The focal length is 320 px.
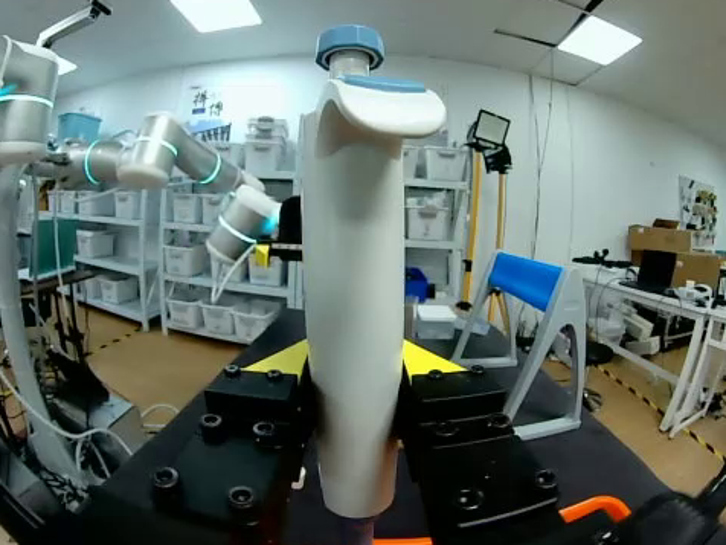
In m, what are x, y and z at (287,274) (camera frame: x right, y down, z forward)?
(-0.581, 0.018, 2.445)

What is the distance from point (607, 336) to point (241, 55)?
437.4 centimetres

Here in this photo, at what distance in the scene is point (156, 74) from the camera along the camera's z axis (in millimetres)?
2505

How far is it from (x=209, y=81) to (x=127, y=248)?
76.88 inches

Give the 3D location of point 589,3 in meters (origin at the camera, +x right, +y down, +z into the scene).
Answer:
(1.567, -1.703, 1.156)

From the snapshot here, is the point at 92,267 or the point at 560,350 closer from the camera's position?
the point at 560,350

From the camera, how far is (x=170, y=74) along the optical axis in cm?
250.6

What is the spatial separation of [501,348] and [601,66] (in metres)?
2.951

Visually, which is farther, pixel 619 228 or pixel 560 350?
pixel 619 228

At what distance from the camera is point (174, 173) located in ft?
7.089

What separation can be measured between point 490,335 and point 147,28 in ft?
10.602

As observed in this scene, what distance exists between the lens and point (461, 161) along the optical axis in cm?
207.7

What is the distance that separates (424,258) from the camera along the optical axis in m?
2.739

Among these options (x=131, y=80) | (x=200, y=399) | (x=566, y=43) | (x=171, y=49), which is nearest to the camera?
(x=200, y=399)

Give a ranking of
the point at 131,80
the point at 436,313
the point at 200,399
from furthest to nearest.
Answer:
the point at 131,80 > the point at 436,313 > the point at 200,399

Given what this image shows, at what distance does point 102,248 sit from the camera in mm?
2486

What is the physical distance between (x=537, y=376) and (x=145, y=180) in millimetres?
1013

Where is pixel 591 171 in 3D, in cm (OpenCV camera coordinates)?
(231.4, -91.8, 253.1)

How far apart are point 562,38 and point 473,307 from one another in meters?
2.536

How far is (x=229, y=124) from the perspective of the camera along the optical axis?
8.478 ft

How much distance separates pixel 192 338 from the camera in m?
2.412

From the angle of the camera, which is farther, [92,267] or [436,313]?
[92,267]

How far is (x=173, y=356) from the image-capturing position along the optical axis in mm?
2034
